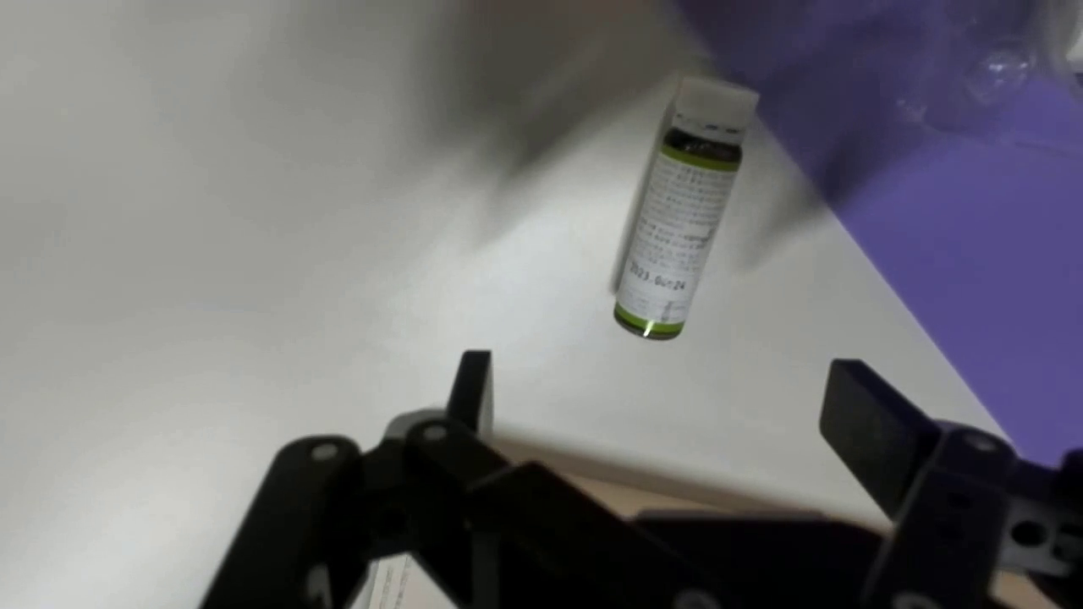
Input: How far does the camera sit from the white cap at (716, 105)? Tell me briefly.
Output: The white cap at (716, 105) sits 17.2 cm from the camera.
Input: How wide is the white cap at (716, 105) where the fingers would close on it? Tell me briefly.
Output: For the white cap at (716, 105), the width is 1.2 cm.
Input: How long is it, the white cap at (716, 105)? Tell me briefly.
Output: At its longest, the white cap at (716, 105) measures roughly 2.2 cm.
